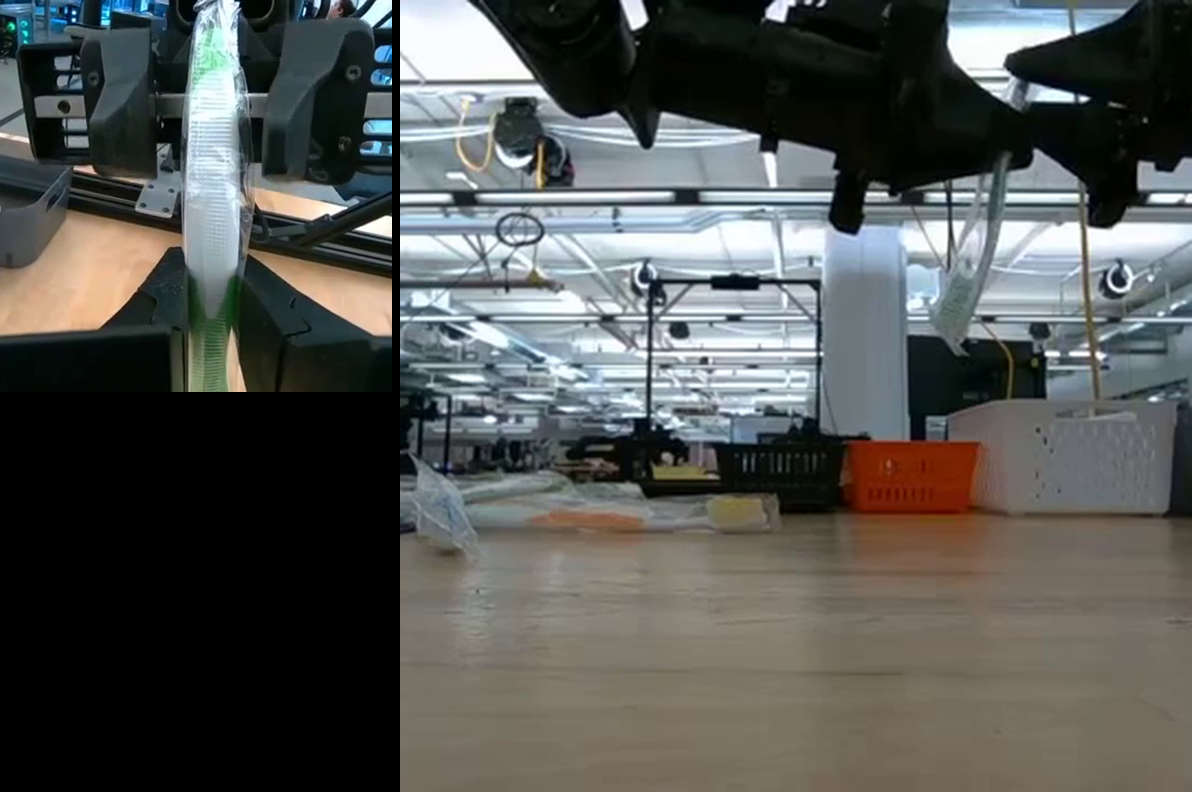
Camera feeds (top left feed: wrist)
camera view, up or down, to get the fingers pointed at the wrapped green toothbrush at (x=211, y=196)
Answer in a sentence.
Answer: That's a move up.
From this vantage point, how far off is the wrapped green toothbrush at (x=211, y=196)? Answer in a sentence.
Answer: The camera is 8.1 centimeters from the wrapped green toothbrush at (x=211, y=196).
